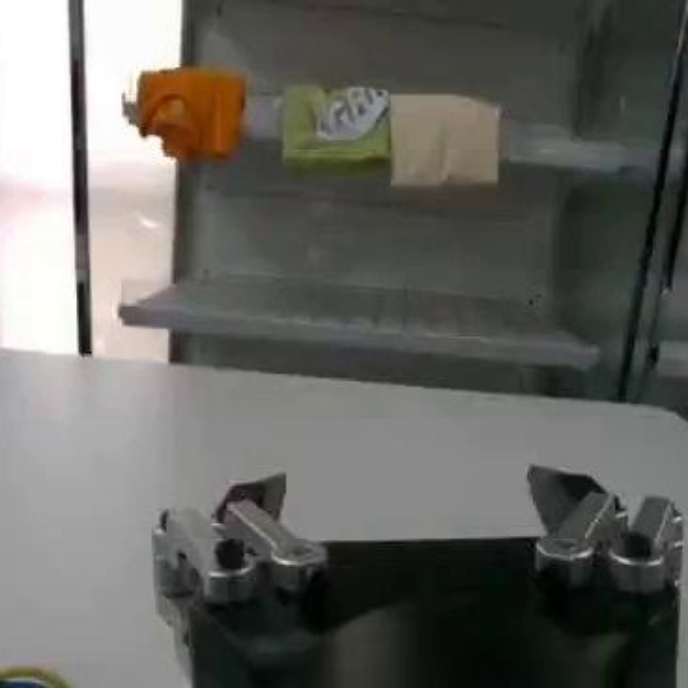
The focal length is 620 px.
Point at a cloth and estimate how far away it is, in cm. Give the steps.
Position in the image: (442, 126)
Endpoints: (391, 140), (498, 140)
Apparent size = 498 - 391 = 107 px
True size ~ 18.6 cm
Distance from the camera = focal length * true size / apparent size = 620 * 18.6 / 107 = 107.8 cm
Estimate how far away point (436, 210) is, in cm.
146.6
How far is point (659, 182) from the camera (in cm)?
98.6
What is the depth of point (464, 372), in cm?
151.1
